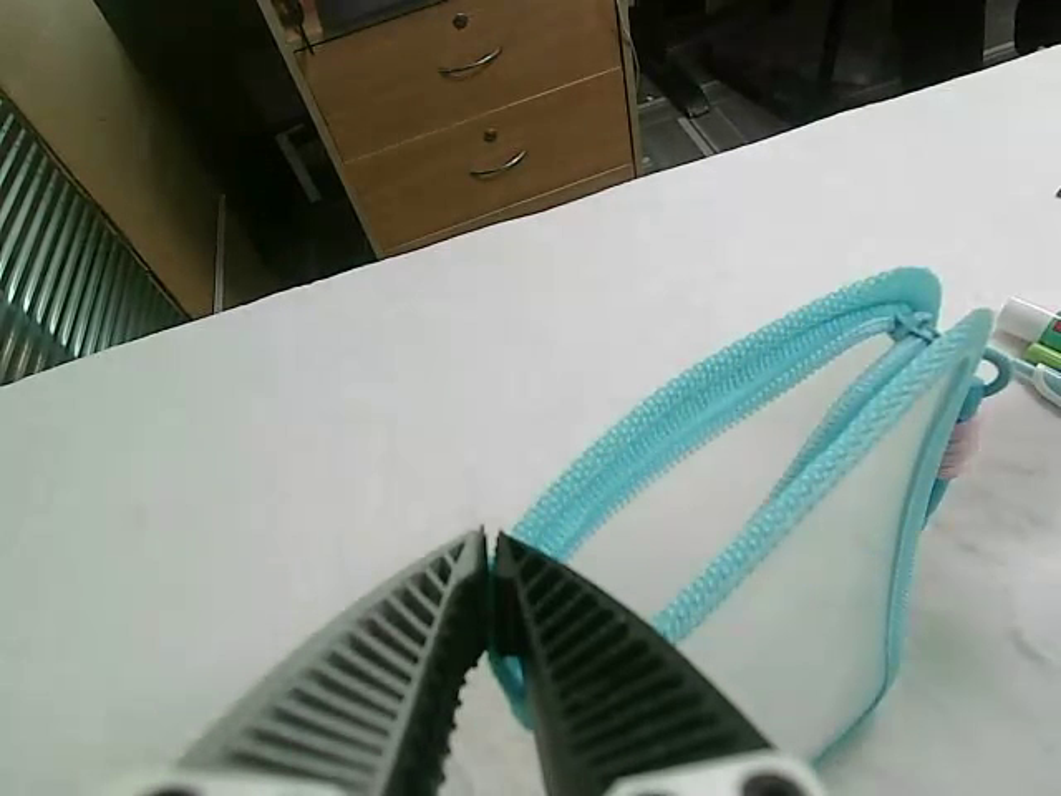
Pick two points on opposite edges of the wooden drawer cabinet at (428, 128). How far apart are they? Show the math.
Physical size: about 67.8 cm
Opposite edges: (319, 128), (630, 128)
Size in pixels = 630 - 319 = 311 px
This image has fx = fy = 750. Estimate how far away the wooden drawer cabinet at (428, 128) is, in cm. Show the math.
Depth = focal length * physical size / size in pixels = 750 * 67.8 / 311 = 163.5 cm
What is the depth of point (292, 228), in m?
2.52
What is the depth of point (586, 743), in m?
0.09
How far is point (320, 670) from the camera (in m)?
0.10
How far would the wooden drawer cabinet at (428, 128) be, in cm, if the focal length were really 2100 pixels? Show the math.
Depth = focal length * physical size / size in pixels = 2100 * 67.8 / 311 = 457.8 cm
